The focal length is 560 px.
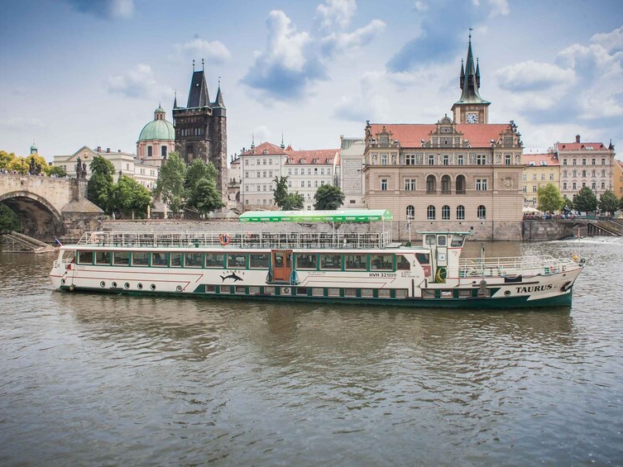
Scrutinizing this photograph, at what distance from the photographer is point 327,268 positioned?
27.3 meters

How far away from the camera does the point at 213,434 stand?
13.0 meters

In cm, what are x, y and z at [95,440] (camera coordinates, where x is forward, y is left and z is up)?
(1268, 492, -472)

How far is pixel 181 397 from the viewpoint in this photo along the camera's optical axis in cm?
1510

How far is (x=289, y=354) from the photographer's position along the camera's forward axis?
19.0m

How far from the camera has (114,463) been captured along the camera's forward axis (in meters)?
11.7

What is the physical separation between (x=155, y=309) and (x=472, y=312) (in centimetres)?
1477

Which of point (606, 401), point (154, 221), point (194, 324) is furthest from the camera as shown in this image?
point (154, 221)

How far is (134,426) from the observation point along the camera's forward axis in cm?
1332

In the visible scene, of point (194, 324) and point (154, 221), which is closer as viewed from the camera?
point (194, 324)

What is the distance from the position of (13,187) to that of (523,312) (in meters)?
60.5

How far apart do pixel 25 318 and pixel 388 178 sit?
60.8 meters

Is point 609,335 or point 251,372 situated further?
point 609,335

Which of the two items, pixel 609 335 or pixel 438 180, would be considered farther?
pixel 438 180

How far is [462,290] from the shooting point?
25.7m

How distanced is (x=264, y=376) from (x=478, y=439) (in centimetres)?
648

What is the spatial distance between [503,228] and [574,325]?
5788 centimetres

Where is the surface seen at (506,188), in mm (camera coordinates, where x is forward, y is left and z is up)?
(78371, -27150, 6326)

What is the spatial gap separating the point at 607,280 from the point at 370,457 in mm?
29406

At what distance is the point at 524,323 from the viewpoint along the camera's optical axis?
23411mm

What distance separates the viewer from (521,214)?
79037 millimetres

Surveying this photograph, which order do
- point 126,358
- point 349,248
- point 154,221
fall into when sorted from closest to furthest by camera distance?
point 126,358 < point 349,248 < point 154,221

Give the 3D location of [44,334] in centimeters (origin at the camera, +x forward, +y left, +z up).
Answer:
(2200, 1059, -400)
